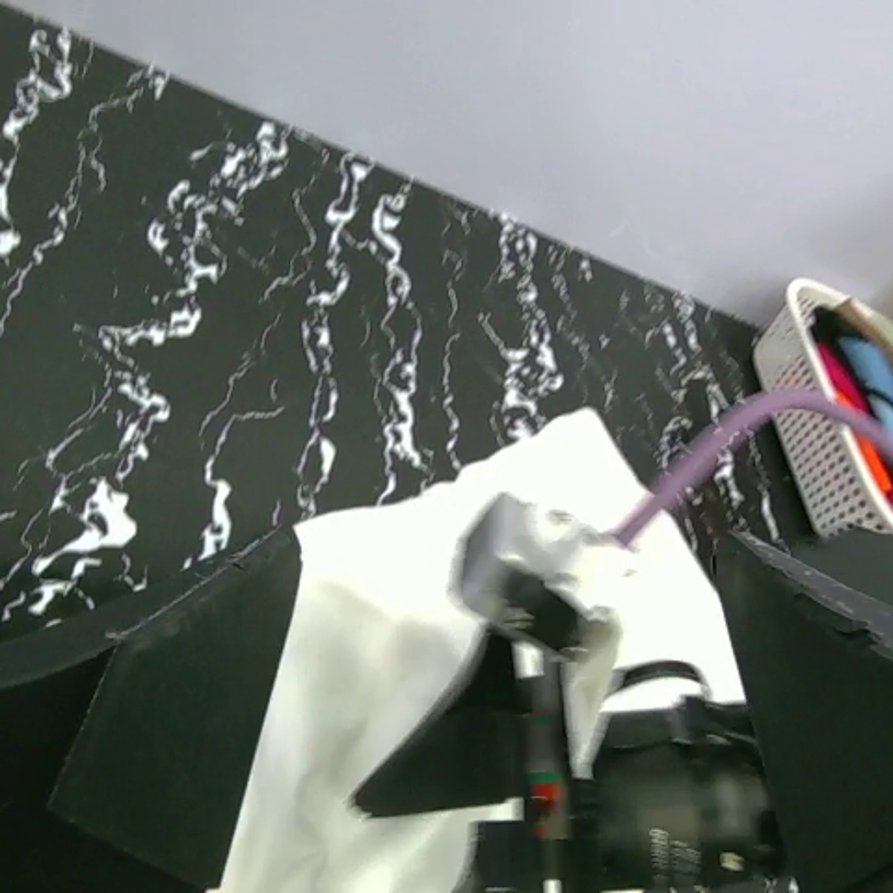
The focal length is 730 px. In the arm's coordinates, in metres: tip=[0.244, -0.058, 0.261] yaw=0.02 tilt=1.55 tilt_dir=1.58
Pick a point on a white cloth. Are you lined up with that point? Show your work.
White cloth: pixel (380, 637)
Going straight down, the gripper lands at: (239, 810)
Gap right in the image ≈ 0.055 m
Gap up in the image ≈ 0.097 m
Image right, in the arm's axes = (cos(yaw), sin(yaw)) = (cos(0.02), sin(0.02)) = (1.000, 0.020)
Image up, in the arm's axes = (-sin(yaw), cos(yaw)) = (-0.020, 1.000)
Move = gap right × image right + gap up × image up = 0.055 × (1.000, 0.020) + 0.097 × (-0.020, 1.000) = (0.053, 0.098) m
Target = tip + move = (0.244, -0.058) + (0.053, 0.098) = (0.297, 0.040) m
Distance to move = √(0.053² + 0.098²) = 0.111 m
Lined up (within 0.02 m)? 0.111 ≥ 0.02, so no
